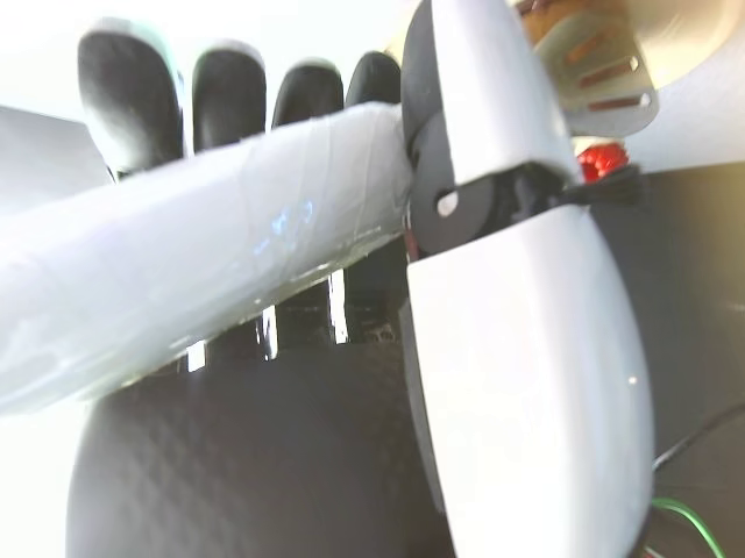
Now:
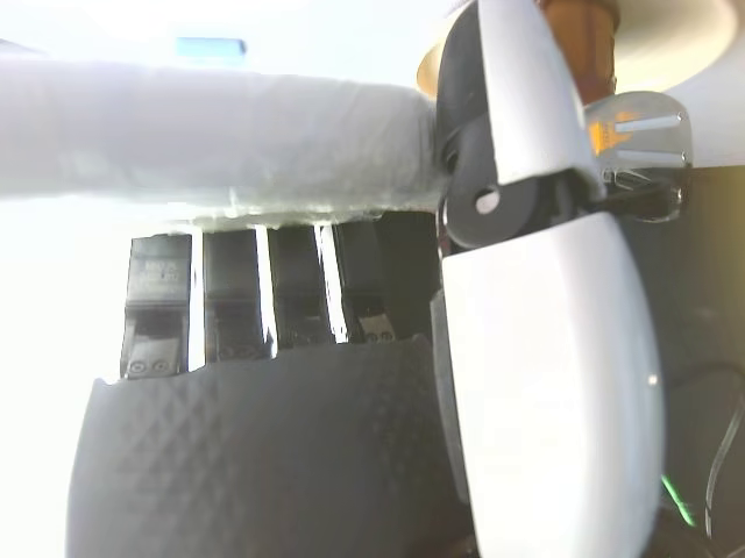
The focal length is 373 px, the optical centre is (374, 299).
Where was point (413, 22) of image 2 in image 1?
[348, 28]
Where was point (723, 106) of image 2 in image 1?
[739, 94]
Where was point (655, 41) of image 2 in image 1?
[649, 23]
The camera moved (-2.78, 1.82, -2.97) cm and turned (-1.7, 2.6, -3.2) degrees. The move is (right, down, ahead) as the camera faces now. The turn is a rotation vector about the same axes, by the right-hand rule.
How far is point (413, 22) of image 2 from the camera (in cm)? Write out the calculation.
Same point in image 1: (348, 28)
Lens distortion: too large to triangulate
Depth by eye: about 16.2 cm
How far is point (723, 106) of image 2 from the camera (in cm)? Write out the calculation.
Same point in image 1: (739, 94)
Lens distortion: too large to triangulate
Depth by eye: about 25.4 cm
